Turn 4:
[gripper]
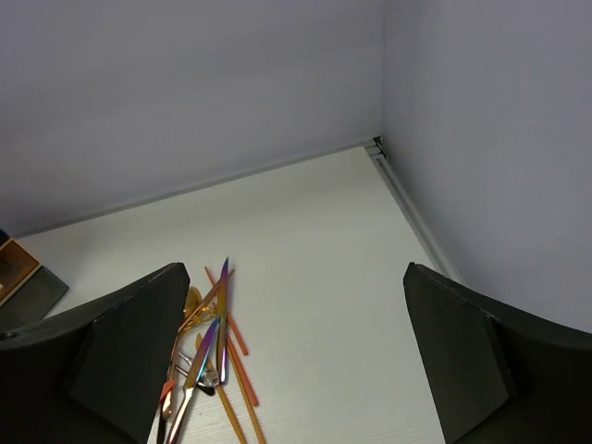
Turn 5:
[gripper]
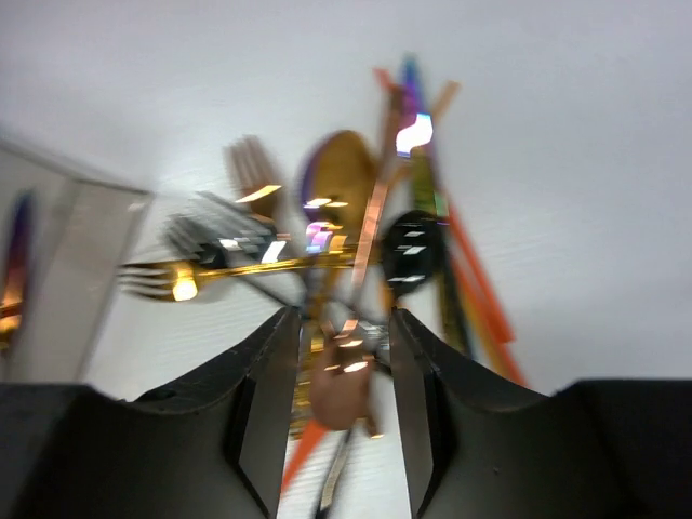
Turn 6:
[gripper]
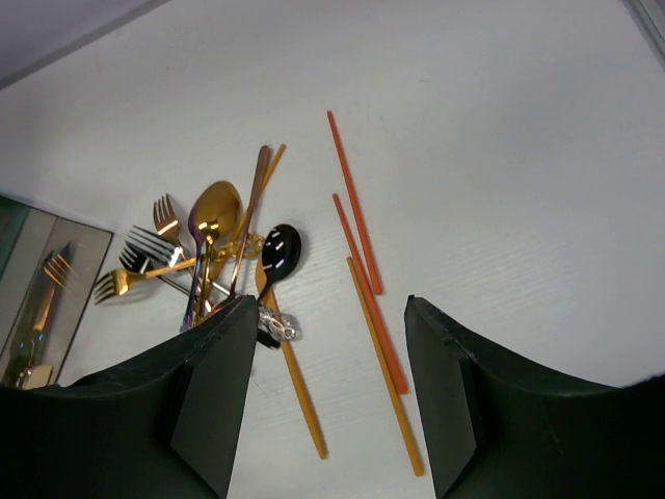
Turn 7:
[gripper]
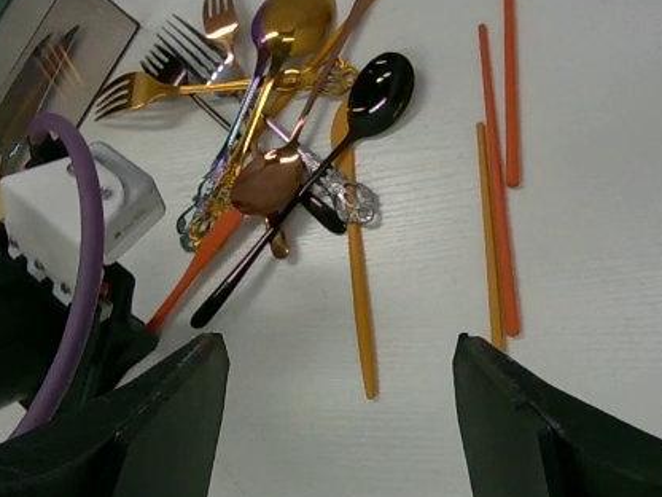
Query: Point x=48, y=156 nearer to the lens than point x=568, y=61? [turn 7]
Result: yes
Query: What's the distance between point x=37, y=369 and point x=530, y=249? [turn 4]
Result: I'd say 48.8 centimetres.
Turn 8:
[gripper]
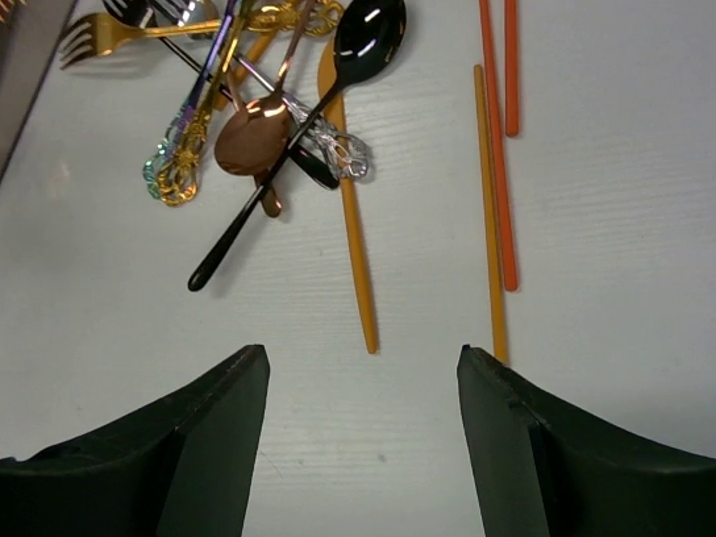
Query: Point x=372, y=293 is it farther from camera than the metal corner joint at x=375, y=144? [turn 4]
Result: no
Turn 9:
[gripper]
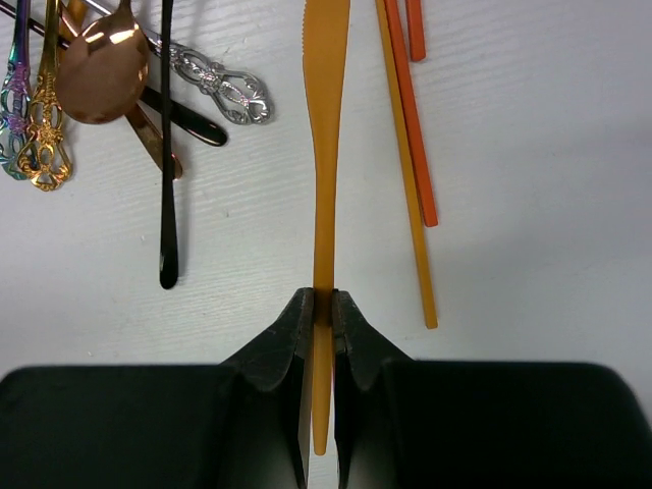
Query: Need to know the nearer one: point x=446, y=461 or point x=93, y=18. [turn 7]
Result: Closer: point x=446, y=461
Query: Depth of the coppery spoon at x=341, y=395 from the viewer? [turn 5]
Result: 24.8 centimetres.
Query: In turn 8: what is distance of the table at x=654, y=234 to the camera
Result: The table at x=654, y=234 sits about 26.7 centimetres away.
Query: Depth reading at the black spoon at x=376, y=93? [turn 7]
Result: That's 37.4 centimetres.
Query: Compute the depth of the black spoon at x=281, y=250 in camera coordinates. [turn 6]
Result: Maybe 36.9 centimetres.
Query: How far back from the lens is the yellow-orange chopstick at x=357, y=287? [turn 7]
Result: 37.5 centimetres or so.
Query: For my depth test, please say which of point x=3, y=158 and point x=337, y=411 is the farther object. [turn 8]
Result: Looks like point x=3, y=158.
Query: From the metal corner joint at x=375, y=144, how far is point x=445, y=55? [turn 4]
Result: That's roughly 36.2 centimetres.
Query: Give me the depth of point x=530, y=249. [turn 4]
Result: Depth: 42.7 centimetres.
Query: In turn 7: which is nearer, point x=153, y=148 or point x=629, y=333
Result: I'd say point x=629, y=333.
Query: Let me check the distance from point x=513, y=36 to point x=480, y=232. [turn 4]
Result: Straight line: 26.6 centimetres.
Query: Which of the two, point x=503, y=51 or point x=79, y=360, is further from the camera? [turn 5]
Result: That's point x=79, y=360.
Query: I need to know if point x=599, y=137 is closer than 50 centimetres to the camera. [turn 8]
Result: yes
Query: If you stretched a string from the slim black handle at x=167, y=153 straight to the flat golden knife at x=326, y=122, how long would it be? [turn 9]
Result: approx 12.3 centimetres
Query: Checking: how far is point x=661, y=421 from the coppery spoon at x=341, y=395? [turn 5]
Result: The distance is about 22.8 centimetres.
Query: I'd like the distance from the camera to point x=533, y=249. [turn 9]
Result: It's roughly 22.2 centimetres from the lens.
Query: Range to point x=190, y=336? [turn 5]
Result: Estimated at 28.9 centimetres.
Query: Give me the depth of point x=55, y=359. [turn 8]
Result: The depth is 37.4 centimetres.
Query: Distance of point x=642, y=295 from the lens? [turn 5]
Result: Looks like 25.2 centimetres.
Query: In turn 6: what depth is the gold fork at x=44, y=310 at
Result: I'd say 45.6 centimetres.
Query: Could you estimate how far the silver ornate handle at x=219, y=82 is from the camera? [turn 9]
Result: Looks like 20.4 centimetres.
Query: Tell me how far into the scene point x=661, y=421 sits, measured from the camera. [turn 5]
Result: Roughly 3.2 centimetres.
